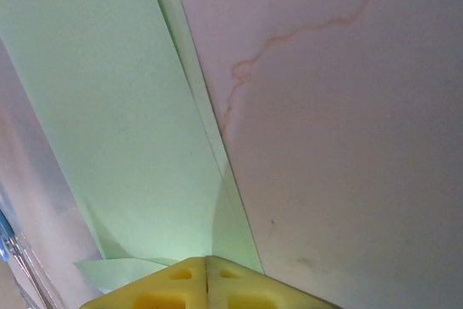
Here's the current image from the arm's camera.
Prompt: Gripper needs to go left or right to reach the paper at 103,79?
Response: left

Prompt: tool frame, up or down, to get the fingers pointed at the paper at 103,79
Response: up

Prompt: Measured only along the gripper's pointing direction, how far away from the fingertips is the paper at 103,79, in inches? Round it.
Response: 1

